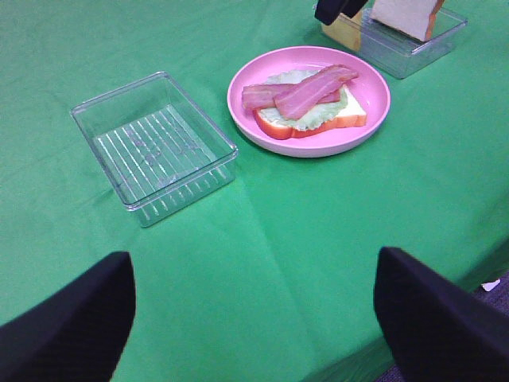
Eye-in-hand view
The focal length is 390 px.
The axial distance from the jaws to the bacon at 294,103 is 39.2 cm.
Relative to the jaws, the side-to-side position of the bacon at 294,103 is 5.9 cm to the right.
